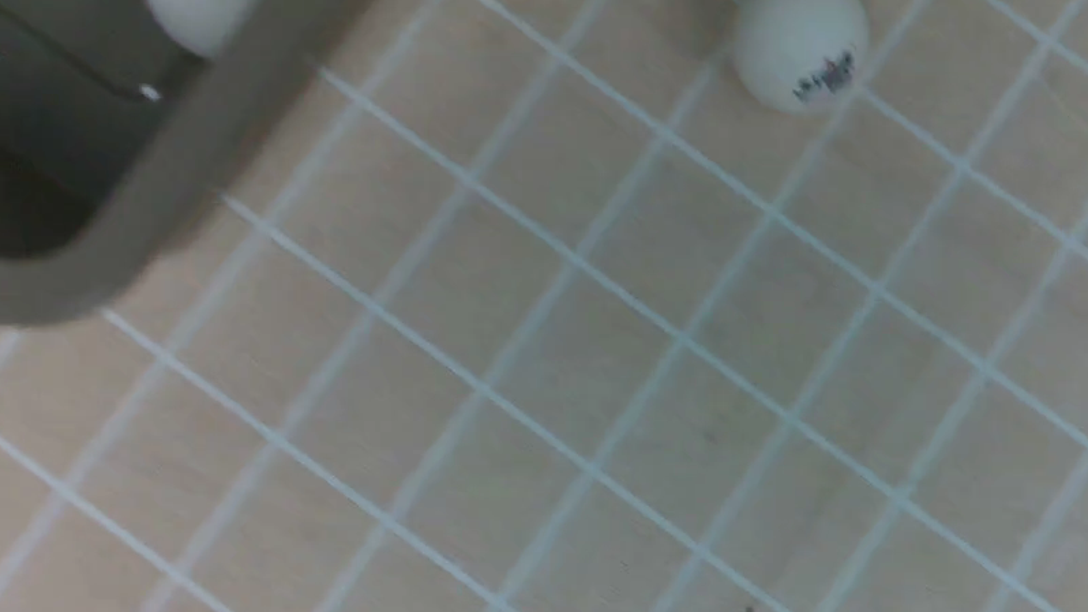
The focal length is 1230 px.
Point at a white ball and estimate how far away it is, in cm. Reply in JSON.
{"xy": [803, 19], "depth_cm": 34.1}
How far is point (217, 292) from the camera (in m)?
0.365
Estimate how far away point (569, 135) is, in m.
0.374
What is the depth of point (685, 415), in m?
0.367
